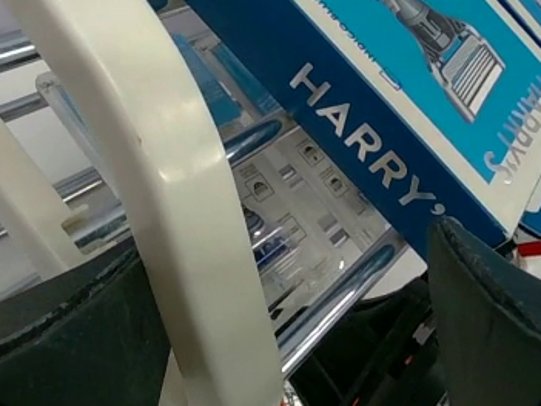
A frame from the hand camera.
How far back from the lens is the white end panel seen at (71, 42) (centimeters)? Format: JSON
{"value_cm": 9.8}
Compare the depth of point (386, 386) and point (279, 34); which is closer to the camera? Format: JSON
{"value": "point (279, 34)"}
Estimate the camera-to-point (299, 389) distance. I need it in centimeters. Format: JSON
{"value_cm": 36.1}
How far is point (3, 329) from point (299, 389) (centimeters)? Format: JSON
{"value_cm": 29.8}
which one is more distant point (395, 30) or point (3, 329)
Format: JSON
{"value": "point (395, 30)"}
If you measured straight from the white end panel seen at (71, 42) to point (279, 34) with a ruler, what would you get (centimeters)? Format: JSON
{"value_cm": 10.0}
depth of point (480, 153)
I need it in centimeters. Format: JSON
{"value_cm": 19.2}
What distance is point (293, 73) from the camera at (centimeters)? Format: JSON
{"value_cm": 19.2}
